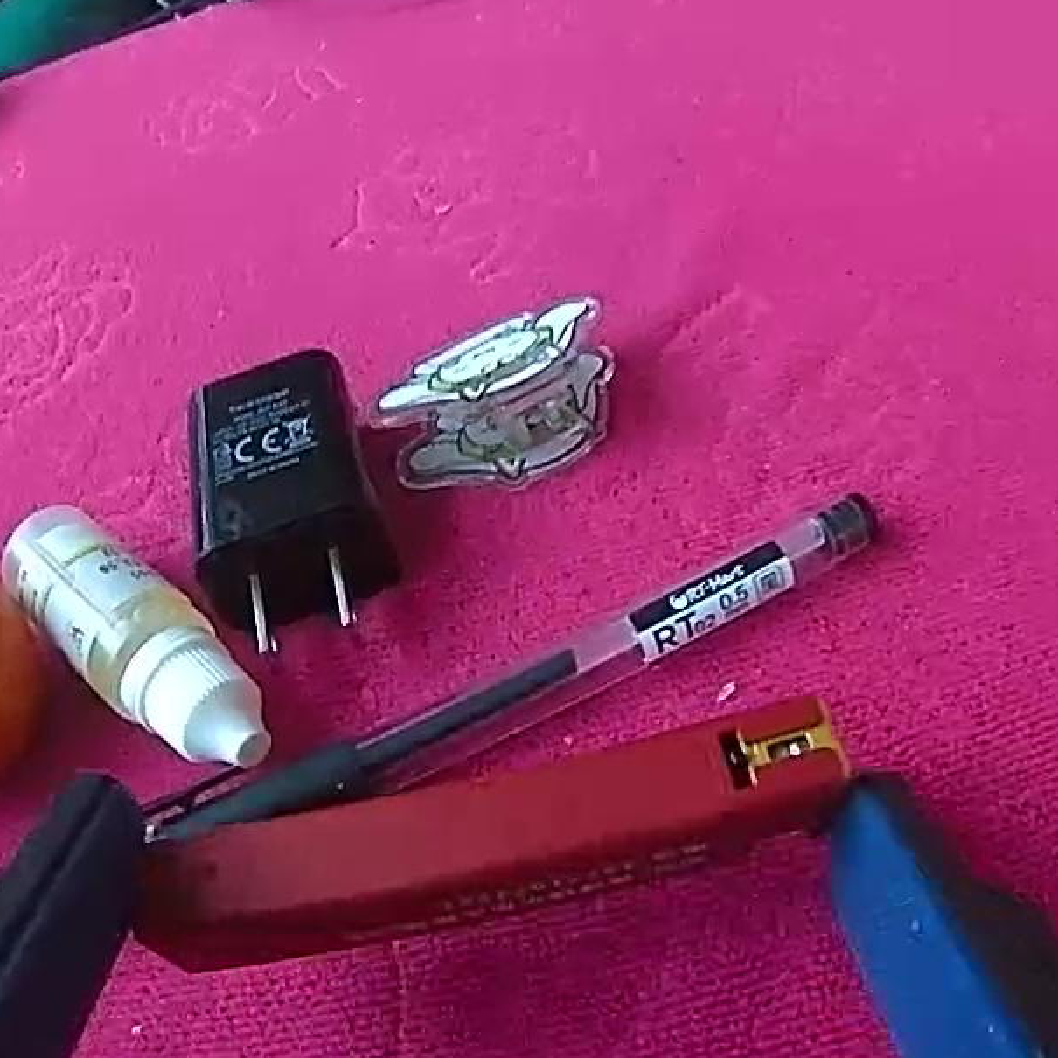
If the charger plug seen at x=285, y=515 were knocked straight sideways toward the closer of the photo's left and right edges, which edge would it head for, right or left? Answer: left
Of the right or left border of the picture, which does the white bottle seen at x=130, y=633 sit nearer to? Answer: left
